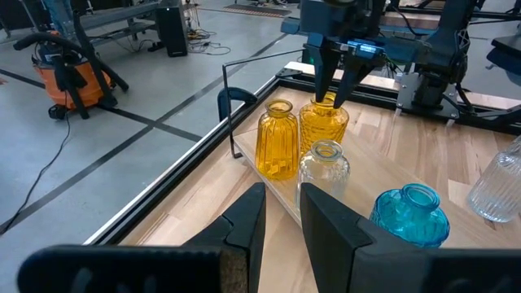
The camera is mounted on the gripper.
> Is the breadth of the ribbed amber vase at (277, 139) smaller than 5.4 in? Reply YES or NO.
YES
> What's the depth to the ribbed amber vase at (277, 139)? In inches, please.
I'd estimate 14.1 in.
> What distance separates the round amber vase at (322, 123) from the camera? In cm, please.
That's 35.6 cm.
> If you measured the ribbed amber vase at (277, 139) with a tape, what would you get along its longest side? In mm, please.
It's 119 mm long.
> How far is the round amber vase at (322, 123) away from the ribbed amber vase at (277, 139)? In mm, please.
Around 65 mm.
